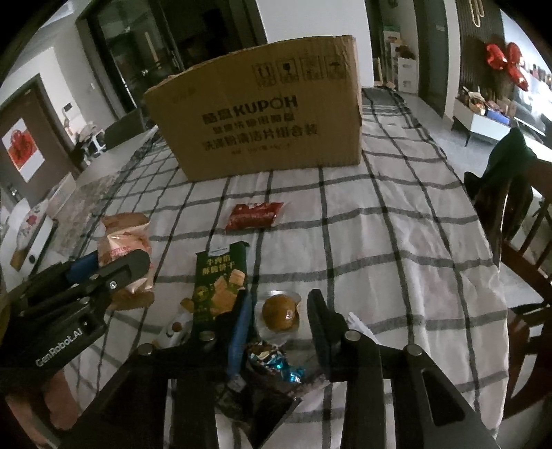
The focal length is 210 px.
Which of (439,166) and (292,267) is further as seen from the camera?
(439,166)

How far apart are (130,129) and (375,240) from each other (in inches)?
40.88

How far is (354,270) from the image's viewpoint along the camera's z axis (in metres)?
0.158

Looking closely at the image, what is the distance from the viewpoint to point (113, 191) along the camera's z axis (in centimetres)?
37.6

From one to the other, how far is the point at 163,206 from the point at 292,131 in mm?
203

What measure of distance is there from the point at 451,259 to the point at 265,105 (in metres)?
0.223

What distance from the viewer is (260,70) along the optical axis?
0.488ft

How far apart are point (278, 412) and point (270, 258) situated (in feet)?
0.405

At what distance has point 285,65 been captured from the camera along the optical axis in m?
0.143

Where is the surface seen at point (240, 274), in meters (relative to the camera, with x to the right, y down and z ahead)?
(-0.030, 0.029, 0.164)

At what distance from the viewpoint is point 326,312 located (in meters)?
0.087

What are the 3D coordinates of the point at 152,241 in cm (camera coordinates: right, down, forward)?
(-15.7, 0.5, 23.1)

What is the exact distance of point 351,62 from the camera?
0.430 ft

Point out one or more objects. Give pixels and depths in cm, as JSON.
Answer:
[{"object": "dark green flat cracker pouch", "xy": [220, 279], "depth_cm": 16.3}, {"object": "small red foil sachet", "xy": [255, 216], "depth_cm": 19.3}]

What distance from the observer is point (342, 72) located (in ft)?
0.459

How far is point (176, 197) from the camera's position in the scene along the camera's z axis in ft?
0.899

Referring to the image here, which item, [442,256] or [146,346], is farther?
[442,256]

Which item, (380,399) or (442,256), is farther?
(442,256)
